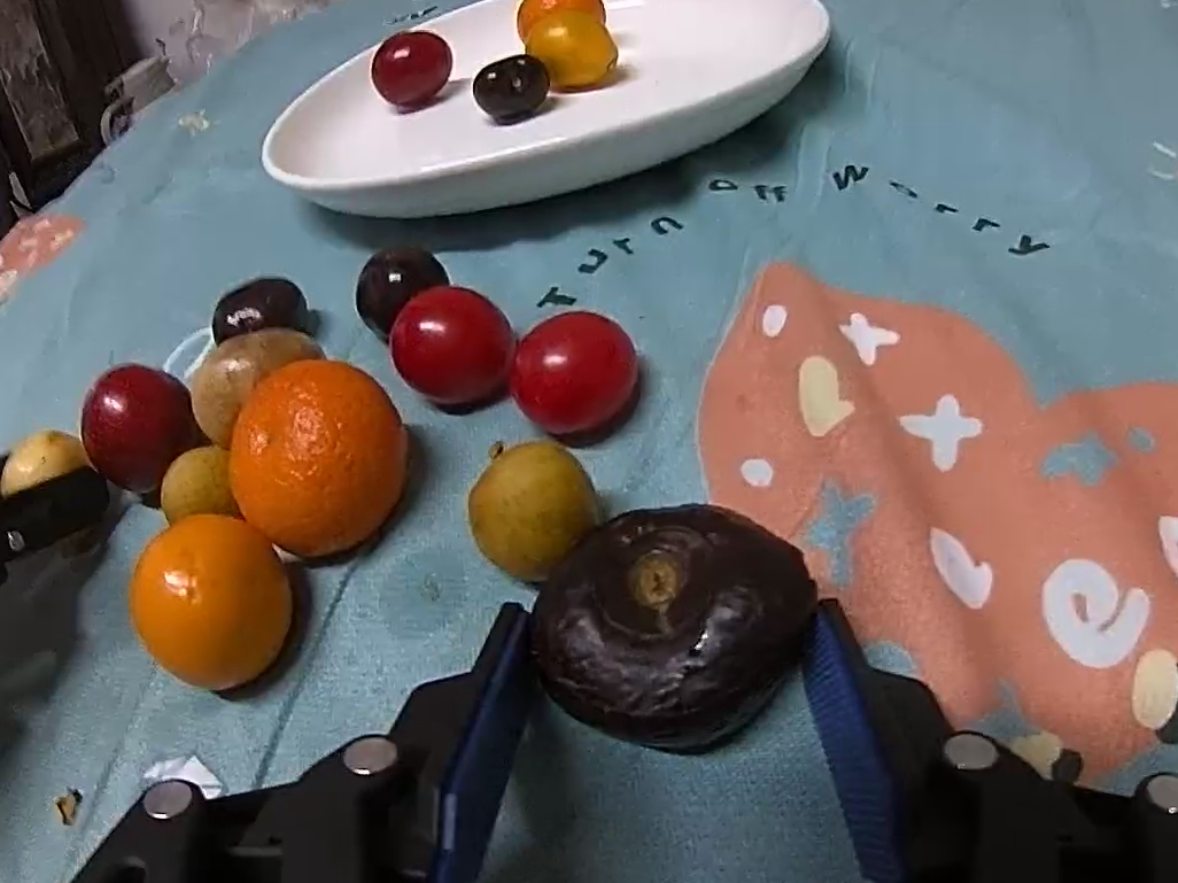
The dark wrinkled fruit at pixel (x=669, y=626) — how wide is it in reality? (Unit: centimeters)
4.4
the depth at the dark wrinkled fruit at pixel (x=669, y=626)? (Unit: centimeters)
10.7
Given the big round orange at pixel (x=319, y=434) and the white plate at pixel (x=714, y=46), return the one farther from the camera.
white plate
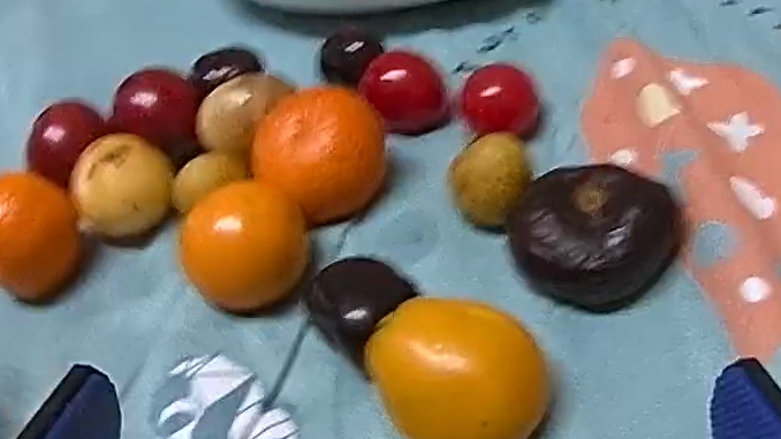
The dark brown wrinkled fruit at pixel (x=592, y=233) — how wide is it in reality? (Unit: centimeters)
4.5
the depth at the dark brown wrinkled fruit at pixel (x=592, y=233)? (Unit: centimeters)
18.4
